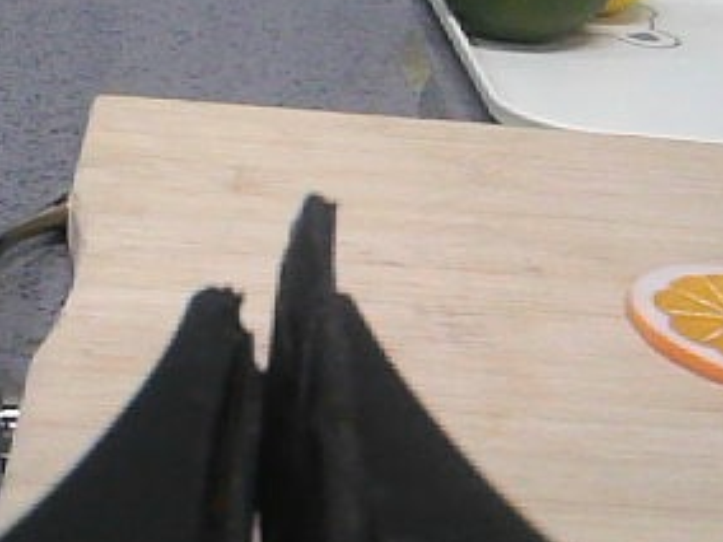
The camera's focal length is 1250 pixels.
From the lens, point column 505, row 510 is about 0.085 m away.
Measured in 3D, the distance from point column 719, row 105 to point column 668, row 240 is 0.177 m.
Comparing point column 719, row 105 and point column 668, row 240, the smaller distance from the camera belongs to point column 668, row 240.
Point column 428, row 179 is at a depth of 0.383 m.
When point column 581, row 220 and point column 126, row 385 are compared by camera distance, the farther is point column 581, row 220.
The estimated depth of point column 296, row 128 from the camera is 0.404 m.
